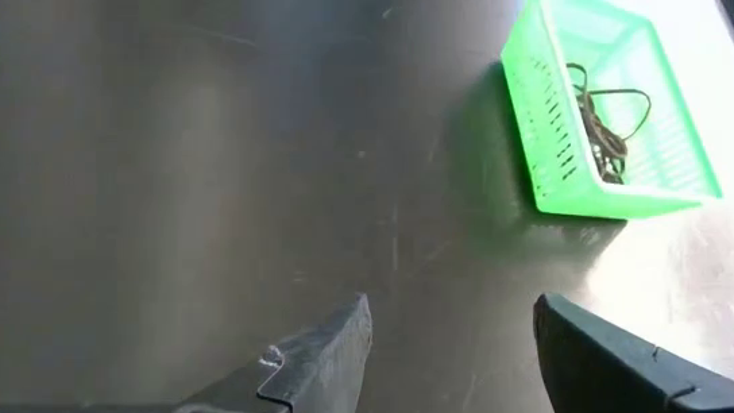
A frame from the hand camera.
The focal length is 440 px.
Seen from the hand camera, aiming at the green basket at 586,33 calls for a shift up.
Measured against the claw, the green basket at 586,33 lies right.
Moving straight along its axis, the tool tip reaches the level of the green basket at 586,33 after 246 mm.
